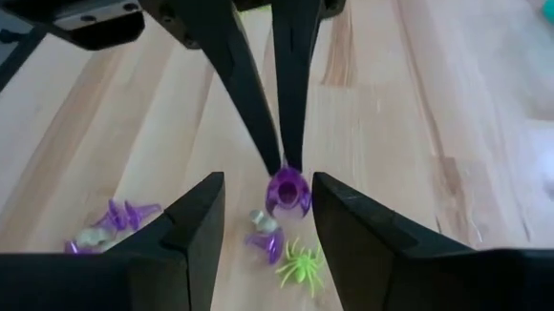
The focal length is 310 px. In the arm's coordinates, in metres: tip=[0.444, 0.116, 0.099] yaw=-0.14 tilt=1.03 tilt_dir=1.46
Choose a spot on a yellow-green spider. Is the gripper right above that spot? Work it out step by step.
Yellow-green spider: at (304, 263)
Going straight down, the gripper lands at: (276, 189)
Offset right in the image ≈ 0.020 m
Offset up in the image ≈ 0.003 m
Image right, in the arm's axes = (cos(yaw), sin(yaw)) = (cos(-0.14), sin(-0.14)) = (0.990, -0.140)
Image up, in the arm's axes = (-sin(yaw), cos(yaw)) = (0.140, 0.990)
Move = offset right × image right + offset up × image up = 0.020 × (0.990, -0.140) + 0.003 × (0.140, 0.990) = (0.020, 0.000) m
Goal = tip + move = (0.444, 0.116) + (0.020, 0.000) = (0.464, 0.116) m
Distance to move = √(0.020² + 0.000²) = 0.02000 m
Lined up (within 0.02 m)? 0.02000 ≥ 0.02, so no
